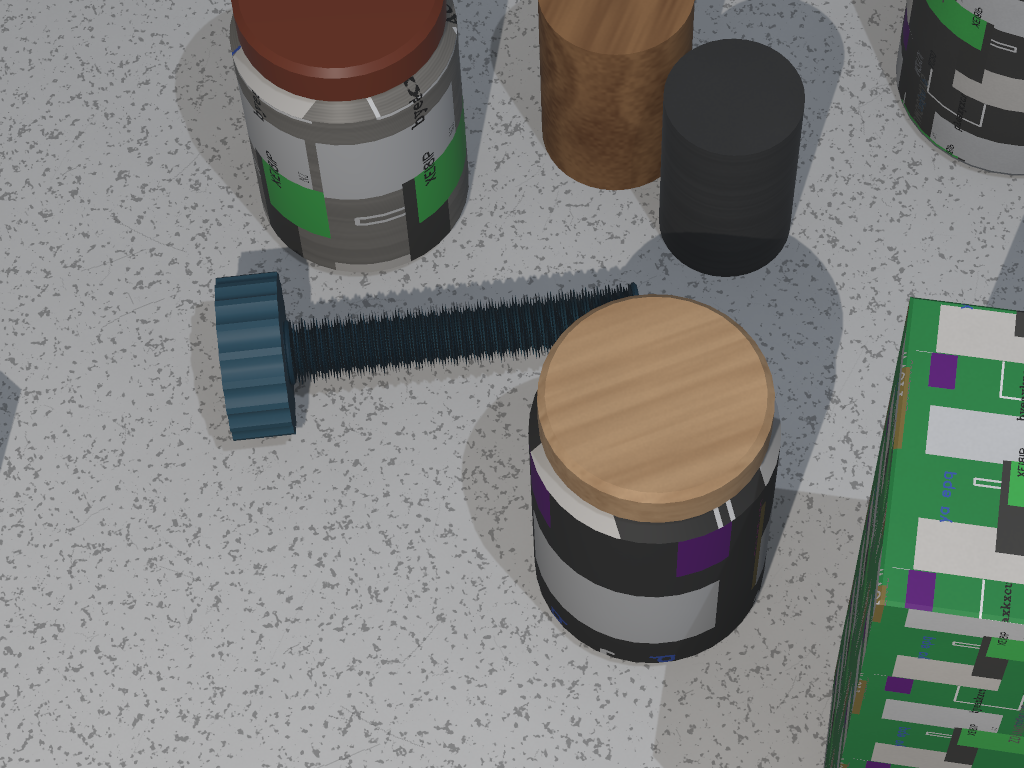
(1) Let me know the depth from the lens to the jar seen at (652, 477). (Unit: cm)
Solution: About 67.7 cm.
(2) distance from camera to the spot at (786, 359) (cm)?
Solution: About 81.2 cm.
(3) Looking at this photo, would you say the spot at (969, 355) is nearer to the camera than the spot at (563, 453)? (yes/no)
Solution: Yes.
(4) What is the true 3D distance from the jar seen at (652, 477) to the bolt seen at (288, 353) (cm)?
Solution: About 14.7 cm.
